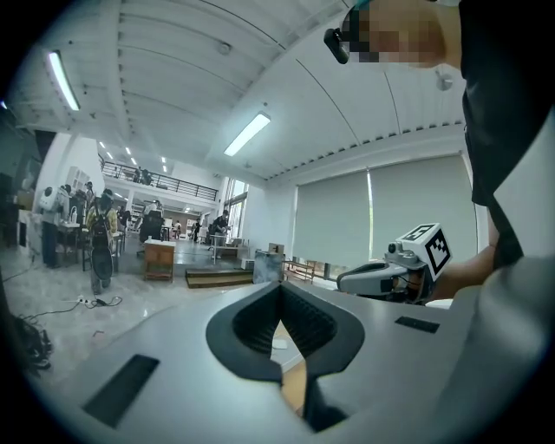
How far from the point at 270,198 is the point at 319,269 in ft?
8.041

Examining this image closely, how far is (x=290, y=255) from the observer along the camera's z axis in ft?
10.617

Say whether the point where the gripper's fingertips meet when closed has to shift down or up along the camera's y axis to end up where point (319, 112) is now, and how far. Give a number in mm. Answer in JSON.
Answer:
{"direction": "up", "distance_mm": 1582}

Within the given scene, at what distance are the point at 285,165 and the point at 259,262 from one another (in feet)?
8.003

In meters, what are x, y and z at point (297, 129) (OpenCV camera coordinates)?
(0.304, -1.504, 1.932)

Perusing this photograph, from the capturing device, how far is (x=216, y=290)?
2.258 metres

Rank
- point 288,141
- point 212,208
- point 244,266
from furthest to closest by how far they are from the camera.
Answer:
point 212,208 > point 244,266 > point 288,141

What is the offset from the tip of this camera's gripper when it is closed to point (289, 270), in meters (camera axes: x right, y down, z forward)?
(0.233, 1.142, 2.801)

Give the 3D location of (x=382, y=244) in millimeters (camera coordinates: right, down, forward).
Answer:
(1741, 413, 1840)

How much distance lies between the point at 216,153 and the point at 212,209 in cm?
389.9

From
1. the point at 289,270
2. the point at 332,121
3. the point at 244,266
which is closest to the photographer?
the point at 332,121

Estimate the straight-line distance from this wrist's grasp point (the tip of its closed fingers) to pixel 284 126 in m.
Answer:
2.367

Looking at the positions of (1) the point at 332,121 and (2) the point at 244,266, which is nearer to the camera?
(1) the point at 332,121

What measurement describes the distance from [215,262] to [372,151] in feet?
14.647

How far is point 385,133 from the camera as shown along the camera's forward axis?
1.579m

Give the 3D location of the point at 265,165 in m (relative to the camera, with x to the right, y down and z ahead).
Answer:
(-0.331, -1.388, 3.194)

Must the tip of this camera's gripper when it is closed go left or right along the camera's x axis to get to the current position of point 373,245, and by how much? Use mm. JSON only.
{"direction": "right", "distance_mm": 1622}

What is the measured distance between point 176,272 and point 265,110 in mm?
3639

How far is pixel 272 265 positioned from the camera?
2784 mm

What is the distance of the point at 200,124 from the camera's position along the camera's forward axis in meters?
1.785

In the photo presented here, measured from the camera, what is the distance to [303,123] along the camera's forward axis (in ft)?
5.844

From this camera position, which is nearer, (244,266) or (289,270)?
(289,270)

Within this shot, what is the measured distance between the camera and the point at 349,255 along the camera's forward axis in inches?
88.51

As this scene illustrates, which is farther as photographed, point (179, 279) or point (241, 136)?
point (179, 279)

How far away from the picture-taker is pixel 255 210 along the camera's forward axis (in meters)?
4.459

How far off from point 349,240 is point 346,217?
45.7 cm

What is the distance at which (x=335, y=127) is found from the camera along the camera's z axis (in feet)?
5.698
